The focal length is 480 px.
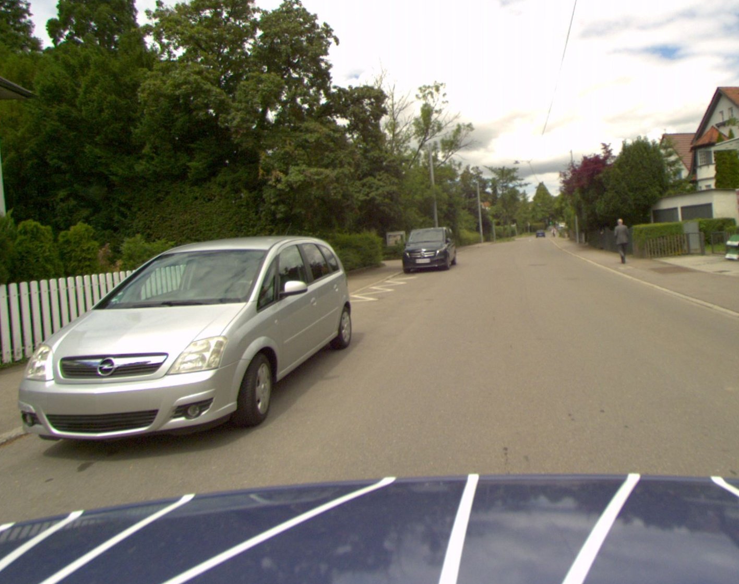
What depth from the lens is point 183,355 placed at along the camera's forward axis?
4.09 m

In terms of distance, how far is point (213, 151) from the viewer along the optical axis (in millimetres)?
18123

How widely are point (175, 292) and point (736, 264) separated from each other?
1548cm

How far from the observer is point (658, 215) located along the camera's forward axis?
2393 centimetres

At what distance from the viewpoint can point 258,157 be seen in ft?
62.7

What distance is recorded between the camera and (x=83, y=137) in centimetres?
1844

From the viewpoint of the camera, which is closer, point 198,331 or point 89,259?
point 198,331

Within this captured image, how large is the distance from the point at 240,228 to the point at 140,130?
4.30 metres

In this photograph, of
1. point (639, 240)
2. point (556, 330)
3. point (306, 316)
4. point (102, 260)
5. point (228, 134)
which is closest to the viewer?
point (306, 316)

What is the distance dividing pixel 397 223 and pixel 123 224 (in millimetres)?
19029

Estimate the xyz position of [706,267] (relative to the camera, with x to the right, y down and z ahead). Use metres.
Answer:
(10.78, -0.67, 13.27)

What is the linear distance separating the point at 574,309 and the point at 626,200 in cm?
1796

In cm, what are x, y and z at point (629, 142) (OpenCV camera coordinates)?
(1440, -818, 2329)

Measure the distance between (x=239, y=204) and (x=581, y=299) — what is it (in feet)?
40.8

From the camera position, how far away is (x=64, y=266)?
862 cm

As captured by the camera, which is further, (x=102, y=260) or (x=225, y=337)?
(x=102, y=260)

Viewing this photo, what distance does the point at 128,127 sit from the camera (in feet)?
59.5

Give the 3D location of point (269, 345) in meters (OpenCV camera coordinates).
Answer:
(-0.85, 0.47, 4.78)

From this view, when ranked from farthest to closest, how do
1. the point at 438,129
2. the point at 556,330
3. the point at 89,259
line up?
the point at 438,129 → the point at 89,259 → the point at 556,330

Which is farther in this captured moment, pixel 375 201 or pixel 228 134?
pixel 375 201

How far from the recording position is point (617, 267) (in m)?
16.2

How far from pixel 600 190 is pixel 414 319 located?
20.7m

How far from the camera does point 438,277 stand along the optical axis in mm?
17309
